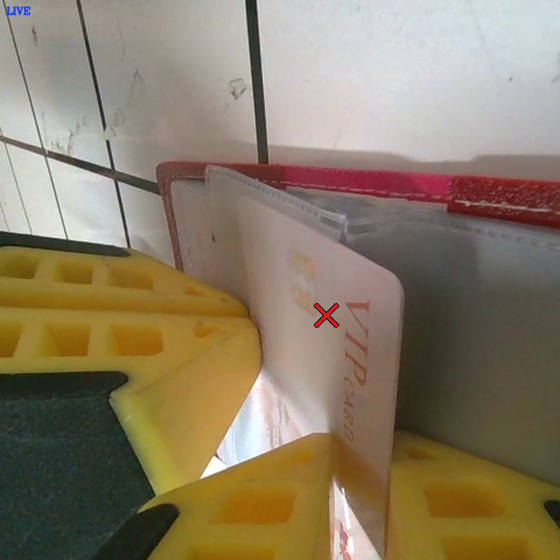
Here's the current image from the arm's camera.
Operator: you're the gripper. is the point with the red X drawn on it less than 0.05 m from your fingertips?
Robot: yes
